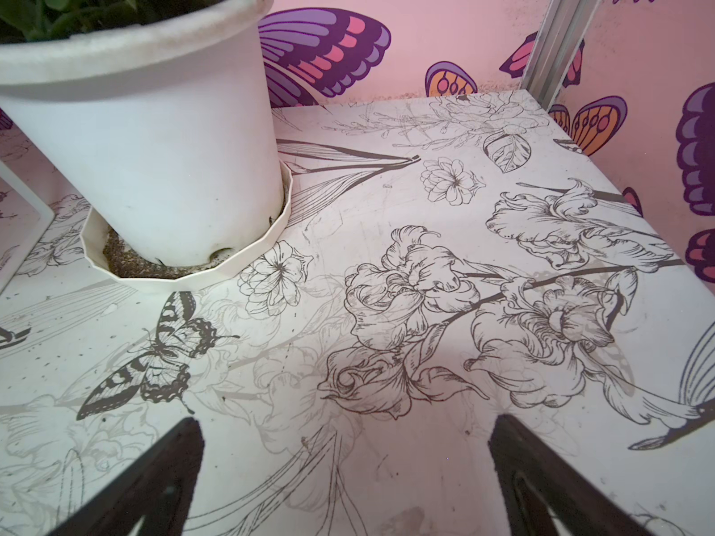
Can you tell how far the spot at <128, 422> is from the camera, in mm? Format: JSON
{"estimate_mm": 164}
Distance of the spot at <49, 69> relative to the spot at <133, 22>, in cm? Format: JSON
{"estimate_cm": 3.5}
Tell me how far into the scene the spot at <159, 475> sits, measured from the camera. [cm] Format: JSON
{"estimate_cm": 7.4}
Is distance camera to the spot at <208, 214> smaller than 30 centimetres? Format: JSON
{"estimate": true}
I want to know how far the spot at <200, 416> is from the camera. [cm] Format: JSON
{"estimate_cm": 16.6}
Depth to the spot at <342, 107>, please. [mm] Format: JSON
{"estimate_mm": 368}
